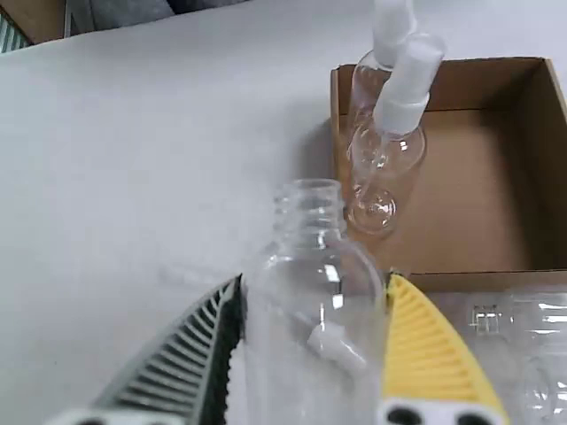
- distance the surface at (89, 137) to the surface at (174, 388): 31.6cm.
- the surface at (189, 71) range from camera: 36.0cm.
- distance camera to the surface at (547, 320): 25.1cm.
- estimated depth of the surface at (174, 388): 8.1cm.
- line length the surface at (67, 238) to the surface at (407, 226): 25.4cm.
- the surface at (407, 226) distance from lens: 28.4cm.
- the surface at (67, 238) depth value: 30.7cm.
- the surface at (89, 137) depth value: 34.3cm.
